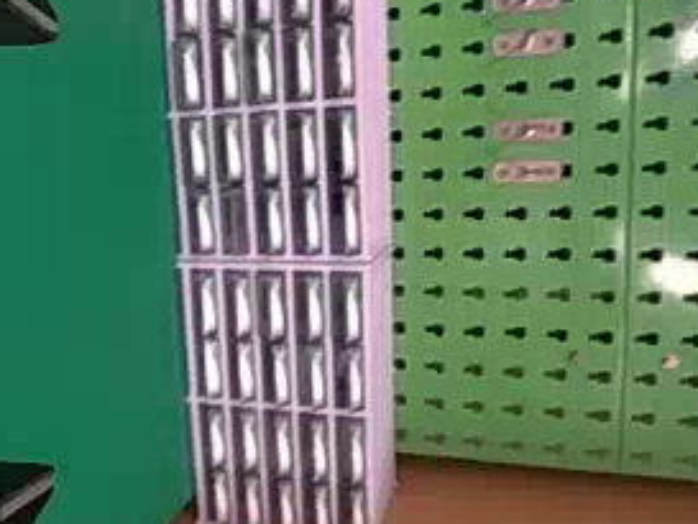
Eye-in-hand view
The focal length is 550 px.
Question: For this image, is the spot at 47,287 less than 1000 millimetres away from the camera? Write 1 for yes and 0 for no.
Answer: 1

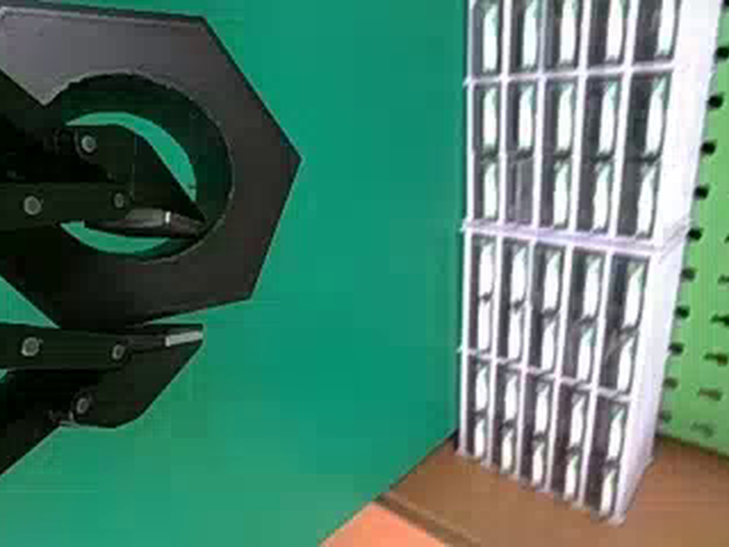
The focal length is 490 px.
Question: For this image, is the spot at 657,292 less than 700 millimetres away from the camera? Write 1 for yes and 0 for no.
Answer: 1

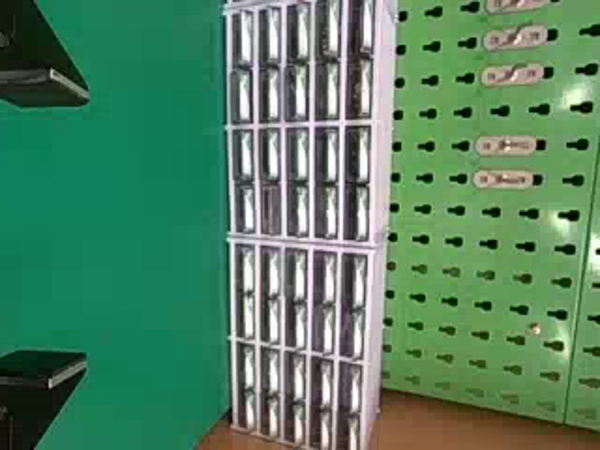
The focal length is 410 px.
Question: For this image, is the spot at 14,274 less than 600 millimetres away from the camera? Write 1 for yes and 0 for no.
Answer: 1

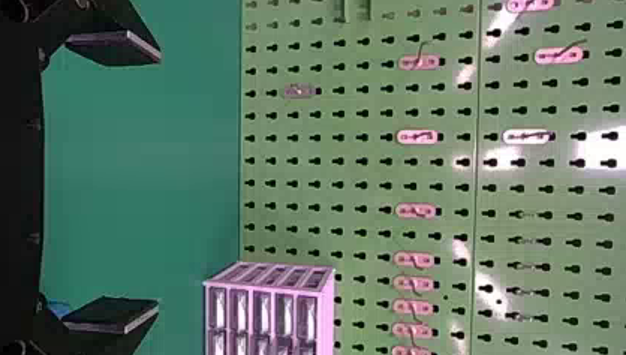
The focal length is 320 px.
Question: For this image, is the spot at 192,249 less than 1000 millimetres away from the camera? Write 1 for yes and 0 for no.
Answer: 1

